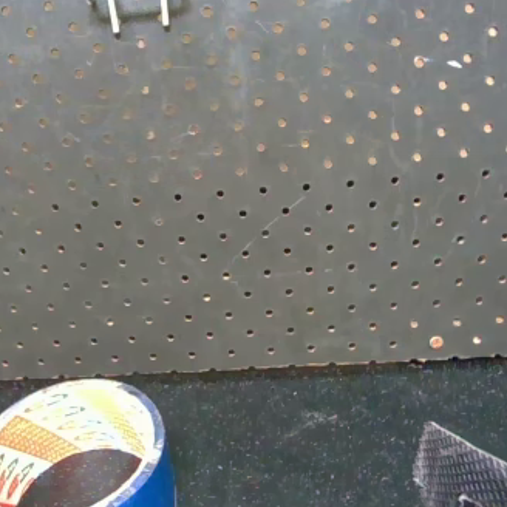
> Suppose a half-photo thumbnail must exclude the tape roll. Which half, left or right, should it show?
Right.
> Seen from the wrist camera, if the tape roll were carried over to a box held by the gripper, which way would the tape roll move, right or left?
Right.
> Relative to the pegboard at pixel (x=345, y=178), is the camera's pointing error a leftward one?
Yes.
